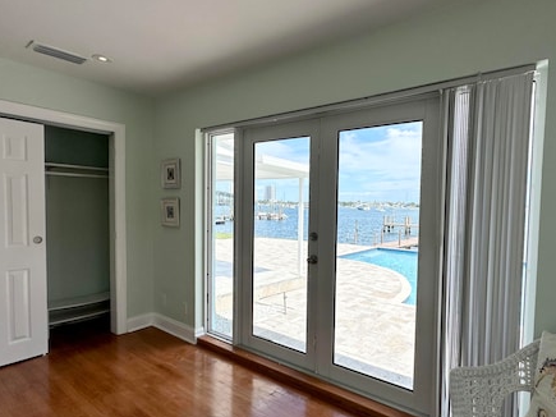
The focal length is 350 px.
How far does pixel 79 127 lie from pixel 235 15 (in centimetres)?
214

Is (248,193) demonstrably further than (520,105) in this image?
Yes

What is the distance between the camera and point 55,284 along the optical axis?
158 inches

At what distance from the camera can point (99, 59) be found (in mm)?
2944

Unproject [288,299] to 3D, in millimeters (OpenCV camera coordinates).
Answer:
(104, 781, 2910)

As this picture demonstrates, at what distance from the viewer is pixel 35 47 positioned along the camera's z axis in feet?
9.11

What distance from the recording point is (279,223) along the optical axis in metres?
2.92

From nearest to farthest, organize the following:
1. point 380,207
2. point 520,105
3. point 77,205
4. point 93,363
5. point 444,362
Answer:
point 520,105 → point 444,362 → point 380,207 → point 93,363 → point 77,205

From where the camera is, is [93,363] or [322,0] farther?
[93,363]

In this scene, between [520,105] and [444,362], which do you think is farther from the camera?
[444,362]

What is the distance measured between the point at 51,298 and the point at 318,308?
305cm

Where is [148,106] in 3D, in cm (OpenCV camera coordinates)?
(-135, -108, 396)

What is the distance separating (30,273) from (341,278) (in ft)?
8.87

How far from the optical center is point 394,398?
2161 mm

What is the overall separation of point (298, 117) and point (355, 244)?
107cm

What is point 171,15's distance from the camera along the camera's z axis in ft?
7.19

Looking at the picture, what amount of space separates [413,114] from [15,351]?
12.1ft

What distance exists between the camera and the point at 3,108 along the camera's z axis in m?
3.06

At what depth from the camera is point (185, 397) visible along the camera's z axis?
2.51 m

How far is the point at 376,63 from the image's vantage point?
2139mm

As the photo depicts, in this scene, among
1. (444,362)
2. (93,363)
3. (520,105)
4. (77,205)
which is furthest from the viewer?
(77,205)

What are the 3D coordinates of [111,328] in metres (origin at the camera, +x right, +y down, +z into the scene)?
(-1.73, 1.28, 3.88)

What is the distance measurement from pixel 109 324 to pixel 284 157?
9.48ft
